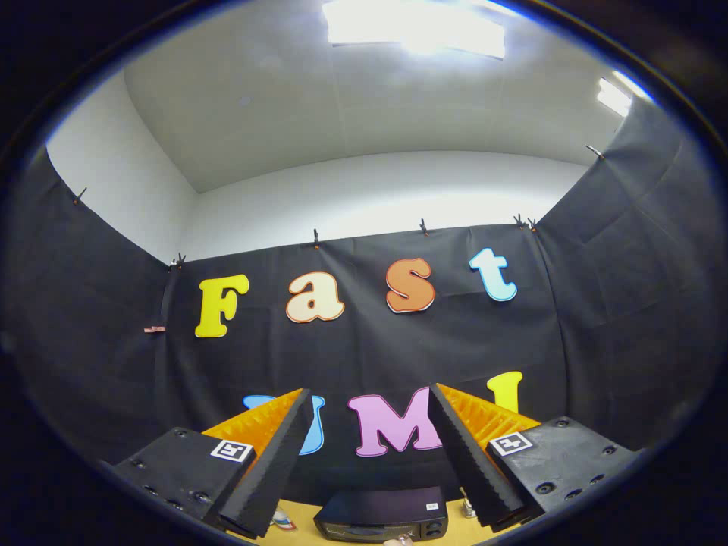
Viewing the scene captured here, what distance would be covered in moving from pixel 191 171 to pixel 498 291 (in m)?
2.536

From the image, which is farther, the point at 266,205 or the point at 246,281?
the point at 266,205

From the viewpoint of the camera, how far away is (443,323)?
86.2 cm

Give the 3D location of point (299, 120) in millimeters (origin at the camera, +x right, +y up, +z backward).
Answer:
(-491, 1300, -1426)

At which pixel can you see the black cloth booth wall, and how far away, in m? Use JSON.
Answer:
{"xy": [371, 341], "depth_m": 0.841}

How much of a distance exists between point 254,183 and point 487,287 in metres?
1.981

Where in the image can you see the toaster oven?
(382,516)

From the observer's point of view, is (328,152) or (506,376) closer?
(506,376)

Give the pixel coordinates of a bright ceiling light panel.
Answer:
(416, 26)

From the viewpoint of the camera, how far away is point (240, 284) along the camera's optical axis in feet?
3.265

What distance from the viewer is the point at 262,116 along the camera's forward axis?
1307 mm

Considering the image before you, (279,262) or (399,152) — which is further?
(399,152)

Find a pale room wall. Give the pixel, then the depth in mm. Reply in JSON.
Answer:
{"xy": [378, 193], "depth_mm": 1604}

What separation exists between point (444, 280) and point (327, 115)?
1.563 metres

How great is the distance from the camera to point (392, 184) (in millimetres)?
1649

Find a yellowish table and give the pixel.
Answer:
[299,523]

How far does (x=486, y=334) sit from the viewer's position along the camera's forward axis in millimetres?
820

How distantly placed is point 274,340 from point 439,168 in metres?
1.791

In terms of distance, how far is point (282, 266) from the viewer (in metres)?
1.034

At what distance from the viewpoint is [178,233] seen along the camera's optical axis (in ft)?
5.313

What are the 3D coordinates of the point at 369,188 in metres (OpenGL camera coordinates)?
(0.037, 0.688, -1.640)

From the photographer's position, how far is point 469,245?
1.030m
